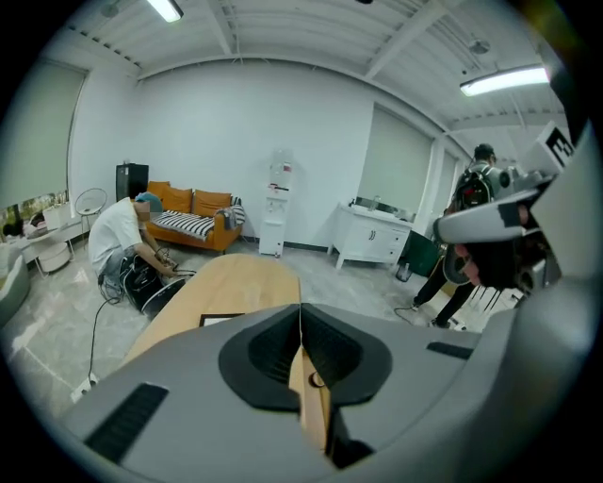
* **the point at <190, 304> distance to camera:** 0.40 m
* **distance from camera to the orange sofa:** 1.52 m
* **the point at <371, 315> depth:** 1.06 m
